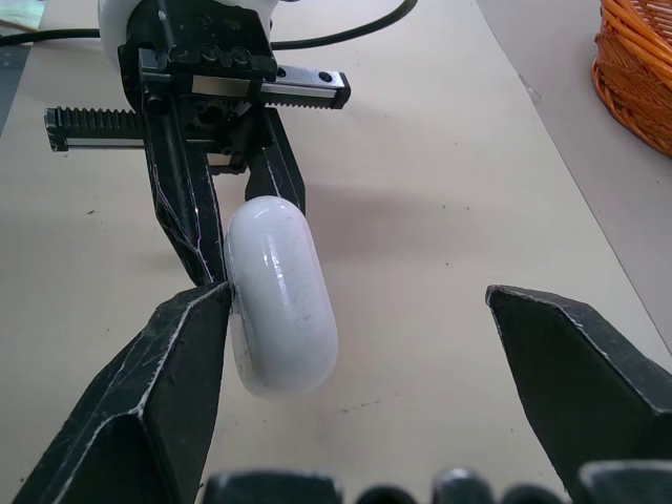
Please compare the point at (152,353) and the case @ (281,299) and say which is nearer to the camera.
The point at (152,353).
What's the distance from my viewpoint to the point at (82,204)?
20.3 cm.
Tell me how far it is between the point at (82,204) and the case @ (281,299).
16.2 cm.
